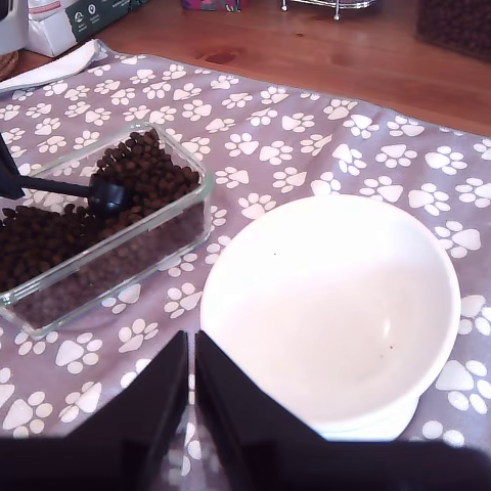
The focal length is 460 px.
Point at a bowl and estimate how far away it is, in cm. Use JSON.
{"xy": [332, 299], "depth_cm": 27.1}
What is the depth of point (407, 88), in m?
0.47
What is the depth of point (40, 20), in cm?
64.4
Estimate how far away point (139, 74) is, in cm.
59.1
